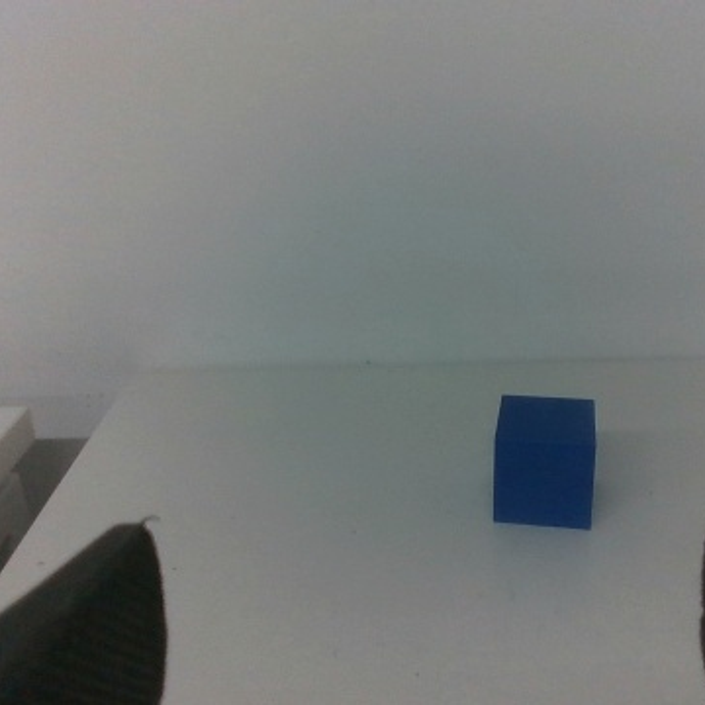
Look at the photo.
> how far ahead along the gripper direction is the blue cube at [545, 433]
30.3 centimetres
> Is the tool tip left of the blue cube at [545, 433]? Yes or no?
yes
